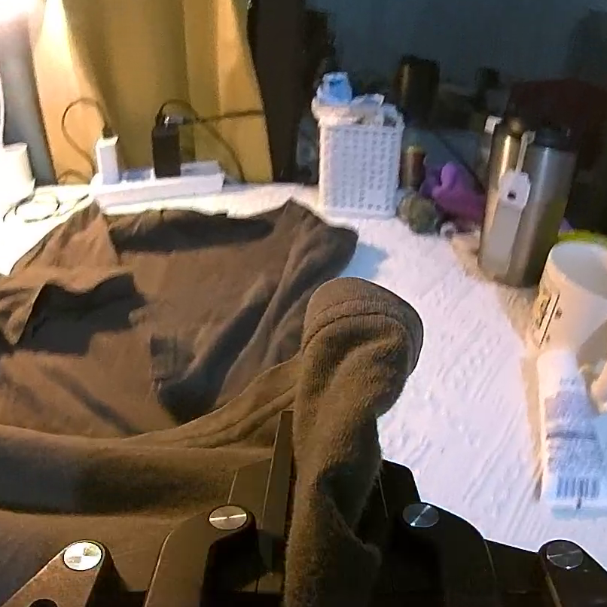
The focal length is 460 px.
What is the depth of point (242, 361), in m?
0.330
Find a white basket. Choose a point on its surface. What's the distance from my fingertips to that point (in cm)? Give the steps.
Where the fingertips would meet: at (325, 435), depth ≈ 12.9 cm
White basket: at (361, 163), depth ≈ 53.2 cm
Forward = object depth - fingertip depth = 53.2 - 12.9 = 40.3 cm
Right of the fingertips ≈ 4.6 cm
Down from the fingertips ≈ -20.8 cm
Total distance = sqrt(forward^2 + right^2 + down^2) = sqrt(40.3^2 + 4.6^2 + (-20.8)^2) = 45.6 cm
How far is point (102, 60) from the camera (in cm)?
51.2
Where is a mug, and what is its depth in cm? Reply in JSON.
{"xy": [600, 321], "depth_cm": 29.7}
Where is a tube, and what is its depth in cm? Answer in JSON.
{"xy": [574, 434], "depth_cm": 26.4}
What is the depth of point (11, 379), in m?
0.306
